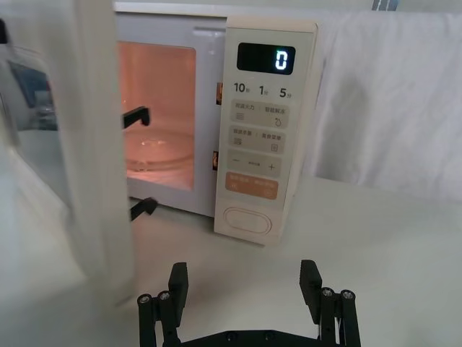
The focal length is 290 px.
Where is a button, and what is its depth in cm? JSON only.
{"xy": [247, 220], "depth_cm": 33.1}
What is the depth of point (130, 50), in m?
0.618
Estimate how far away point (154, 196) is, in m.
0.393
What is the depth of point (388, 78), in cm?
52.9
